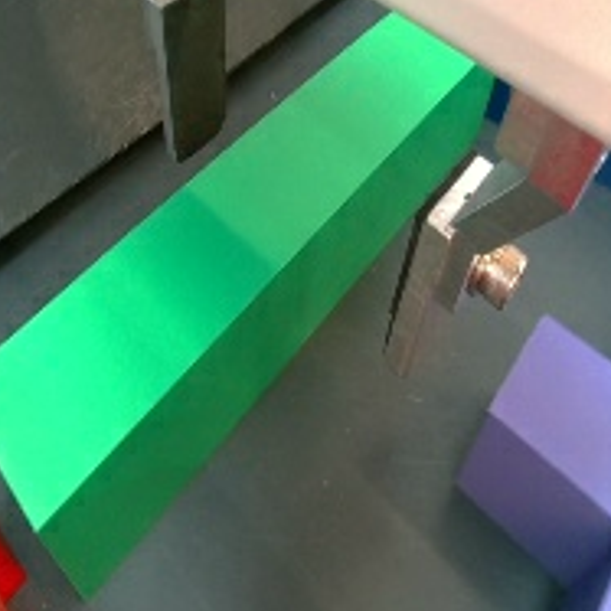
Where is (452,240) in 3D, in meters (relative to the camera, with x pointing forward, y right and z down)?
(0.115, 0.032, -0.011)

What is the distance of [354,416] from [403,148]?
65mm

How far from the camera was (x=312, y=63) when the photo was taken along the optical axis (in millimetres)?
246

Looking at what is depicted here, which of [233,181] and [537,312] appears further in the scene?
[537,312]

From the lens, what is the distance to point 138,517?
0.126 metres

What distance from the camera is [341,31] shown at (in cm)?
26.2

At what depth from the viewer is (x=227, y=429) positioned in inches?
5.76

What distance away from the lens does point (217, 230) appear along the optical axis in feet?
0.454

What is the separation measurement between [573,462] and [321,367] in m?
0.071

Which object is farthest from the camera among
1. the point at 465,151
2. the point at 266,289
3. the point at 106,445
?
the point at 465,151

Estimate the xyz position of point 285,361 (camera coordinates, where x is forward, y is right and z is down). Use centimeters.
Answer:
(16.1, -0.6, 1.3)

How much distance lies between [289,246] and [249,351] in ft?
0.077

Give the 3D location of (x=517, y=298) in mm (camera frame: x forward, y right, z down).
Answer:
(182, 72, -2)

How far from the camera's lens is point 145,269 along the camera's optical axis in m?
0.130

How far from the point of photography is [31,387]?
0.364ft

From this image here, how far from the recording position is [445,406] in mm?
159

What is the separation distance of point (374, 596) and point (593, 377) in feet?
0.222

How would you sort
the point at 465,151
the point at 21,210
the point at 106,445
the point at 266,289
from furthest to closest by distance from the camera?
the point at 465,151 > the point at 21,210 > the point at 266,289 > the point at 106,445

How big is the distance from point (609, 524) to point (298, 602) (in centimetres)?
7.2

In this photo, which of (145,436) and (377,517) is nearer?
(145,436)

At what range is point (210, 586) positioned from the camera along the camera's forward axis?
128 millimetres

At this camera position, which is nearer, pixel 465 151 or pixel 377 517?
pixel 377 517
